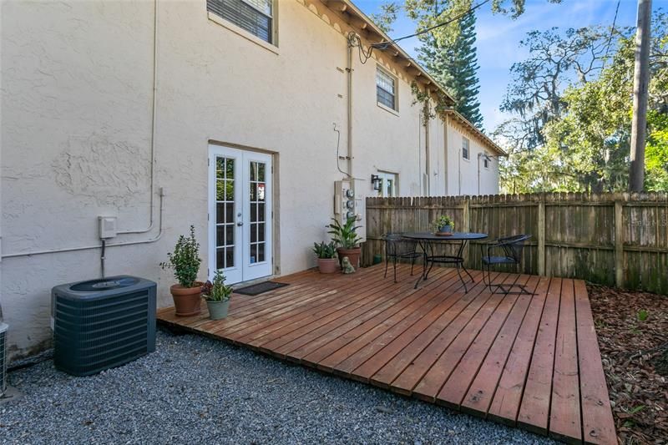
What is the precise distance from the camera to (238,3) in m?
5.12

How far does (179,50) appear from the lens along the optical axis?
4238 millimetres

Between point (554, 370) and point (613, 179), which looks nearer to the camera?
point (554, 370)

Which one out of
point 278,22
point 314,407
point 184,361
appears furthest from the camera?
point 278,22

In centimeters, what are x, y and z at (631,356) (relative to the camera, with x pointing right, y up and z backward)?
(236, -107, -281)

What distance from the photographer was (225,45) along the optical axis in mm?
4801

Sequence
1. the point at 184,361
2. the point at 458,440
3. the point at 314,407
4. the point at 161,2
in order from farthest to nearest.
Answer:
1. the point at 161,2
2. the point at 184,361
3. the point at 314,407
4. the point at 458,440

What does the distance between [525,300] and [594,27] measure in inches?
555

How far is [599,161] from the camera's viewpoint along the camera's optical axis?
48.8 ft

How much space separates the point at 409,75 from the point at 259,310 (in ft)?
27.7

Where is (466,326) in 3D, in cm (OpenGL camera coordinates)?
(127, -100, -342)

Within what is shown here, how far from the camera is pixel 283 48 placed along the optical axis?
5.75 meters

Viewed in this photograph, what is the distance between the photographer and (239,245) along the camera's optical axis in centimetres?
509

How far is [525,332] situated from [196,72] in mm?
4667

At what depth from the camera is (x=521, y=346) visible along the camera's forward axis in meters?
2.93

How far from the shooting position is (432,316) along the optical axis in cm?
370

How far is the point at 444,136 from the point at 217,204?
9456 millimetres

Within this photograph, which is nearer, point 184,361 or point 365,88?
point 184,361

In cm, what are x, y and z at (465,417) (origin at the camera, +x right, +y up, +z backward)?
(80, -118, -215)

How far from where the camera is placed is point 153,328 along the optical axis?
311 cm

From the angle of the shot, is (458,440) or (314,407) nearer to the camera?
(458,440)

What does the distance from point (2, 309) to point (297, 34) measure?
5.45m

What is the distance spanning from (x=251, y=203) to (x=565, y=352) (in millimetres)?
4160
